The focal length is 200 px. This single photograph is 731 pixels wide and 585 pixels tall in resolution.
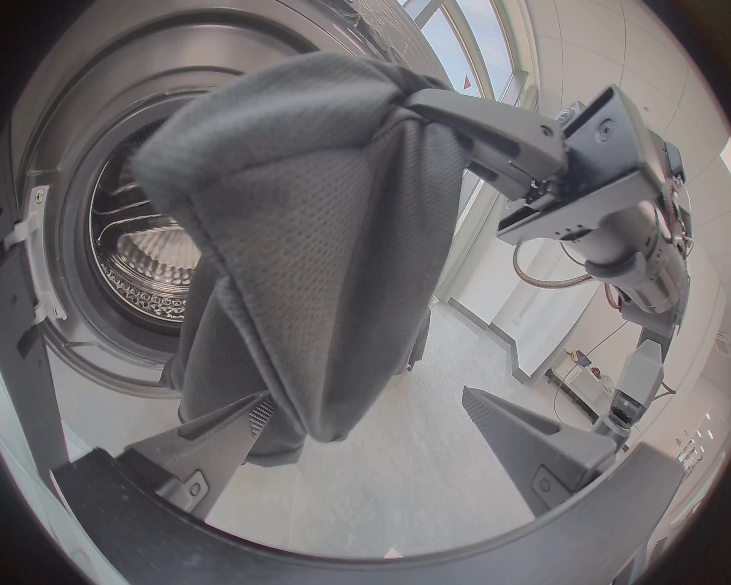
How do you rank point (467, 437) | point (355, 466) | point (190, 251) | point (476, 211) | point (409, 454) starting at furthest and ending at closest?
point (476, 211)
point (467, 437)
point (409, 454)
point (355, 466)
point (190, 251)

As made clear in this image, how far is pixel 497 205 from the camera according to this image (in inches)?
71.03

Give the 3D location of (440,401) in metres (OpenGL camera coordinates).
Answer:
(0.352, -0.512, -0.810)

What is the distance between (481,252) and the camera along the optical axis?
2.005m

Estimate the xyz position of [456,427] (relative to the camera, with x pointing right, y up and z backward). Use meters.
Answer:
(0.395, -0.583, -0.697)

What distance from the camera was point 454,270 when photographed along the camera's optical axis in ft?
6.689

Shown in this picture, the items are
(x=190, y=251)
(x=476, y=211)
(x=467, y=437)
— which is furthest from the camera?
(x=476, y=211)

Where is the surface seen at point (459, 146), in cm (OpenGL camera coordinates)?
(3.9, 6.0, -6.5)

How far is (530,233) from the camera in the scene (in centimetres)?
10.0

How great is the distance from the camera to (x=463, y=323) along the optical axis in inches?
77.07

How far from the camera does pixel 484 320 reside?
2.112m

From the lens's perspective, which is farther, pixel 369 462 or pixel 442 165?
pixel 369 462

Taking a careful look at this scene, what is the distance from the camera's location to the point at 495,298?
2012 mm

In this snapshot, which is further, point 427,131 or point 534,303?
point 534,303

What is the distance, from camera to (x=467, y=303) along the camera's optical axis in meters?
2.181

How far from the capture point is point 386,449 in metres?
0.512

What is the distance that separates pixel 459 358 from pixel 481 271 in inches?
48.89

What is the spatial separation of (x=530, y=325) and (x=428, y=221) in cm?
269.2

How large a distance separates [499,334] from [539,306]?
1.990ft

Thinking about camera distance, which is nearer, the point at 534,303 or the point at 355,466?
the point at 355,466

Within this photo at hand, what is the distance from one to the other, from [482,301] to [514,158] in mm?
2417

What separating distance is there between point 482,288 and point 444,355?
4.198ft

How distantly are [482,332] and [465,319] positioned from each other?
0.847ft
